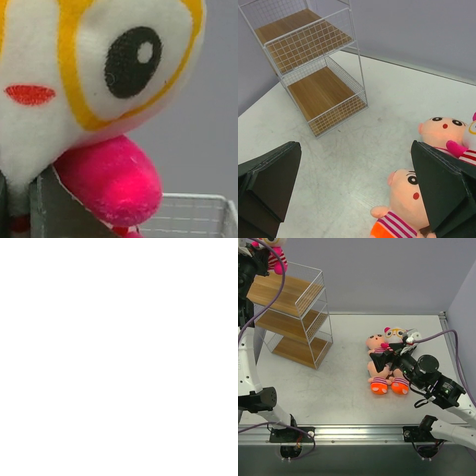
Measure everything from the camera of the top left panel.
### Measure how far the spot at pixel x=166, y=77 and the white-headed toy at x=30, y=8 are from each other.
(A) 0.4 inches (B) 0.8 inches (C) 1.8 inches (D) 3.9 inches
(C)

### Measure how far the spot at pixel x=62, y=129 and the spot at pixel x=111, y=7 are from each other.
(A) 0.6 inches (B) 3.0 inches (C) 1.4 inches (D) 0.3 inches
(C)

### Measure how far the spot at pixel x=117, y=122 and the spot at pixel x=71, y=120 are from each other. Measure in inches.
0.7 inches

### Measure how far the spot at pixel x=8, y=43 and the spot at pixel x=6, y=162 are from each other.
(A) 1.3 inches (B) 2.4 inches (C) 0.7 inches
(A)

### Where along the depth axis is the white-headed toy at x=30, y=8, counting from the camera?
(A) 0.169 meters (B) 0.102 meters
(B)

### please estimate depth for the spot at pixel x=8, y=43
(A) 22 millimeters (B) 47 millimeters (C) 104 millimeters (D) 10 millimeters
(C)

